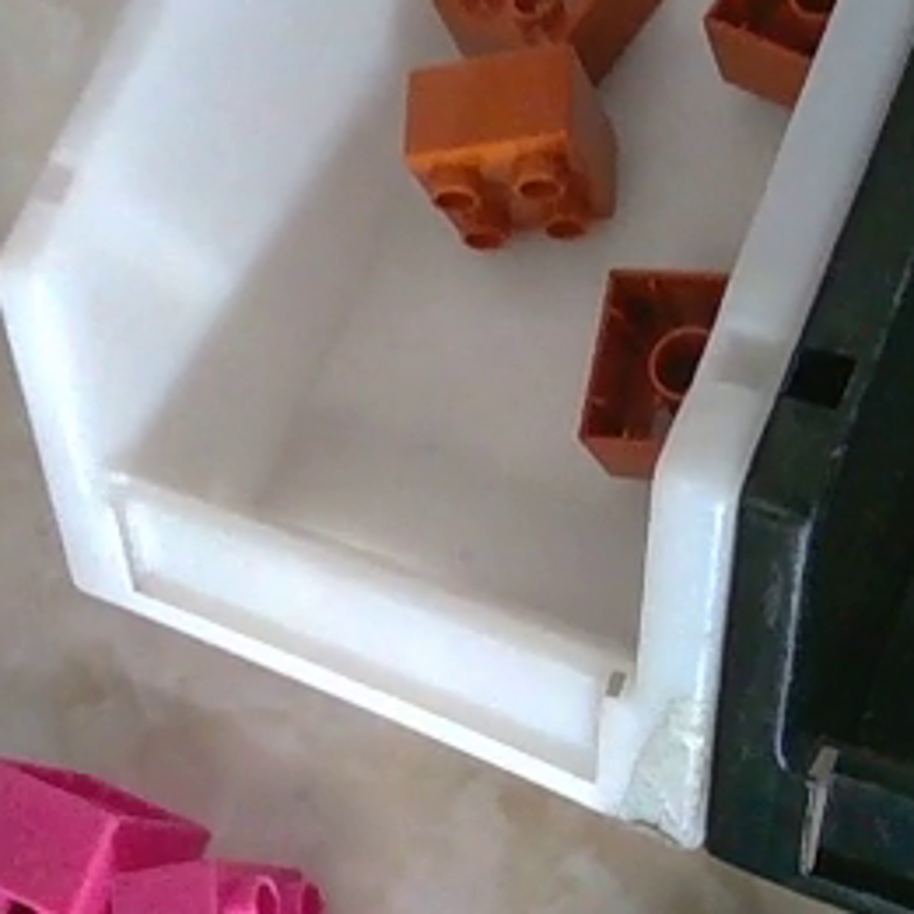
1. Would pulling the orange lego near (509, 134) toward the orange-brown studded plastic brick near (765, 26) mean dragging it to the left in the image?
No
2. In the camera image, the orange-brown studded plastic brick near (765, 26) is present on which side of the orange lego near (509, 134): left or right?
Right
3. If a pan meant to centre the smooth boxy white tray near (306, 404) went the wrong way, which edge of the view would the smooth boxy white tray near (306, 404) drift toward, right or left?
Left
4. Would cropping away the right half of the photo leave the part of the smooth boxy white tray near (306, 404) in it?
Yes
